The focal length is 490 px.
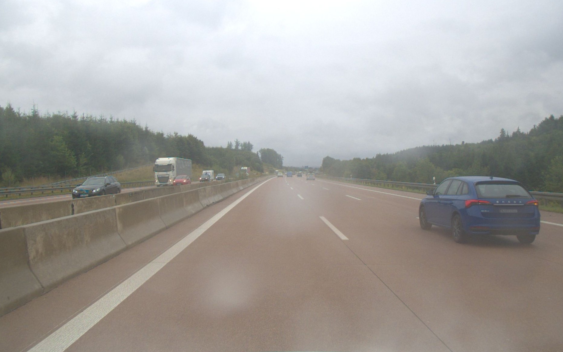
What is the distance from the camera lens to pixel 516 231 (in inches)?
356

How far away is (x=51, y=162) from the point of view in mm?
78584

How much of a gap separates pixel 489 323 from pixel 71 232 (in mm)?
5833

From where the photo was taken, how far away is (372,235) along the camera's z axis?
11879 millimetres

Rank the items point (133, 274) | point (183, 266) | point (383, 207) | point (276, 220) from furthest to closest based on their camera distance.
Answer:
point (383, 207) → point (276, 220) → point (183, 266) → point (133, 274)

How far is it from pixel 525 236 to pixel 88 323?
7.62m

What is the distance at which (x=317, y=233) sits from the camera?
489 inches

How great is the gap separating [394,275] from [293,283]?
168cm

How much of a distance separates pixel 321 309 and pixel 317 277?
5.48ft

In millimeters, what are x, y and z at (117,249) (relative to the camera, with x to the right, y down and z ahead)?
(-3053, 1298, 9163)

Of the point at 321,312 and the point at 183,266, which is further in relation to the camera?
the point at 183,266

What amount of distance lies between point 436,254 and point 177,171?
66.3 metres

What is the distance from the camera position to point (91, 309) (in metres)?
5.45

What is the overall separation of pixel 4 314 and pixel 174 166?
2652 inches

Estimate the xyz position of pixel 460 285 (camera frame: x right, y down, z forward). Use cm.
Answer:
(246, 144, 675)

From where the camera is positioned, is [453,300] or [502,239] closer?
[453,300]

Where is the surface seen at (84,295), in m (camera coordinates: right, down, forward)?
(-2.40, 1.39, 6.01)

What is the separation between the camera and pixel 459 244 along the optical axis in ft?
34.9

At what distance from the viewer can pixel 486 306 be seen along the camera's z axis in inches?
224

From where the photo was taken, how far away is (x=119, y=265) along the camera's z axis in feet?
26.2

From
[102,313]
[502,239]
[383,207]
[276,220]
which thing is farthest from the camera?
[383,207]

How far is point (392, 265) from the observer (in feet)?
27.0

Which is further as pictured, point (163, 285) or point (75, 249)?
point (75, 249)
